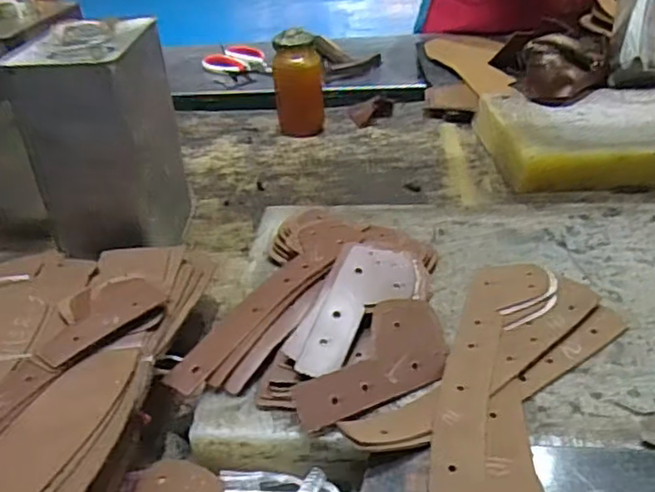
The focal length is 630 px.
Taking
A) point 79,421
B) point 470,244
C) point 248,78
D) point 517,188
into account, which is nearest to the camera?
point 79,421

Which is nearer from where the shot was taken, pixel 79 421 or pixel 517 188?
pixel 79 421

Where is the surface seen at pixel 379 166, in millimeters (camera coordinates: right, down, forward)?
(69, -105, 837)

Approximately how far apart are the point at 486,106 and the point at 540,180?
0.173 metres

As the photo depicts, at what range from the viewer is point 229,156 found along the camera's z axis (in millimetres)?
885

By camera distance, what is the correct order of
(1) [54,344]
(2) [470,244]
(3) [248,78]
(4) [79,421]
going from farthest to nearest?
1. (3) [248,78]
2. (2) [470,244]
3. (1) [54,344]
4. (4) [79,421]

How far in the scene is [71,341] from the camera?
1.463 feet

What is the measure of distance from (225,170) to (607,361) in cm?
54.9

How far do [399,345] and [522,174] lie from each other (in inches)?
14.67

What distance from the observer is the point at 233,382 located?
1.486 ft

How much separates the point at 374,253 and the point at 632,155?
405mm

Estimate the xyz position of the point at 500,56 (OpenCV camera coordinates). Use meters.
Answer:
(0.276, -0.301, 1.003)

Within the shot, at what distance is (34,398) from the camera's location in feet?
1.328

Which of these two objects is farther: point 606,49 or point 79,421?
point 606,49

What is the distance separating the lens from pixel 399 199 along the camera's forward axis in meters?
0.761

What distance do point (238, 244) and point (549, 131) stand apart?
1.296ft

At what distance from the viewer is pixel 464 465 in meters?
0.377

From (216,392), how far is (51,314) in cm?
15.1

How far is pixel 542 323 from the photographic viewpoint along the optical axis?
0.478m

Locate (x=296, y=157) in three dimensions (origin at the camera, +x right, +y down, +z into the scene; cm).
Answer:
(-4.3, -12.3, 87.4)

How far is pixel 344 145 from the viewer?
0.899 metres

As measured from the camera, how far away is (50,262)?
0.575 m

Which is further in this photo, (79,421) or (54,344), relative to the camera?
(54,344)
